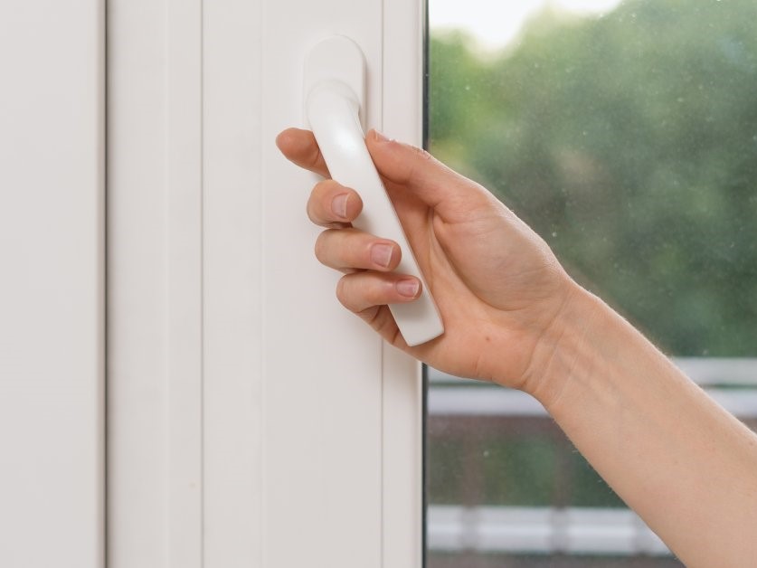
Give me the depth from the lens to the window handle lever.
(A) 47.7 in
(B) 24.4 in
(B)
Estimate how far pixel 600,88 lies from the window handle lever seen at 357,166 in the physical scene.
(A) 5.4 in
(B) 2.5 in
(A)
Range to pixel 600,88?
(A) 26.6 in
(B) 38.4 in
(A)
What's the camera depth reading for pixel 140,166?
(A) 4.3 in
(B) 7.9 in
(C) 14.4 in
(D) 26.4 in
(D)
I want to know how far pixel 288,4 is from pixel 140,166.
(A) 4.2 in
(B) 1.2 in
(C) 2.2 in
(A)
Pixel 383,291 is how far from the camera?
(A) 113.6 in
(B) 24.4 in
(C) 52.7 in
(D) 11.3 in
(B)
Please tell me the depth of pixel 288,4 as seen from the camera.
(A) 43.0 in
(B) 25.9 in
(B)
